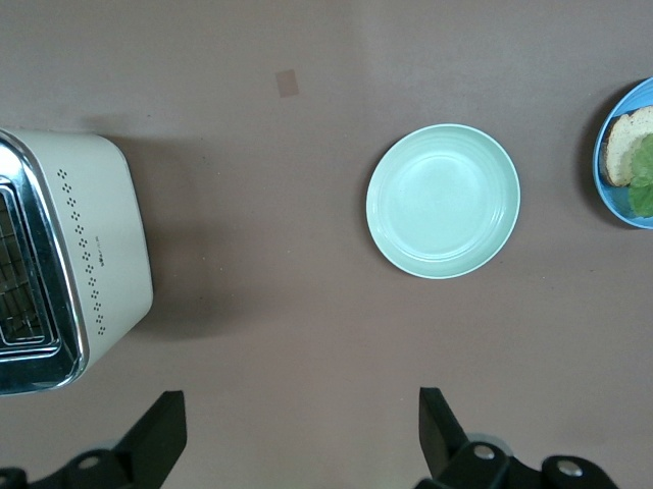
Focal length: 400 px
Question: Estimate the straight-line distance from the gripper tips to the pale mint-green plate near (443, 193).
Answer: About 411 millimeters.

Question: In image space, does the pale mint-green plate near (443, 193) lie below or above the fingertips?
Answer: Above.

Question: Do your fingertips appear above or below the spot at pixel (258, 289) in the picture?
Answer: Below.

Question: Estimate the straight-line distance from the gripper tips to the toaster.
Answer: About 303 millimeters.

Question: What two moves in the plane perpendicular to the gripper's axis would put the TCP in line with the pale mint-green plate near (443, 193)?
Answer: Right 159 millimeters, up 104 millimeters.

